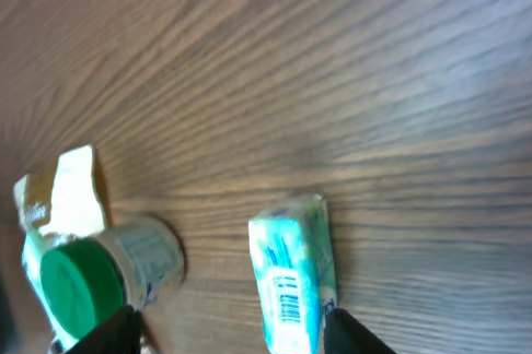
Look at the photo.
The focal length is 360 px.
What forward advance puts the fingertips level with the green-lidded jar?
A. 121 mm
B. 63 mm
A.
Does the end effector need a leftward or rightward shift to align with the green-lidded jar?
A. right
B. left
B.
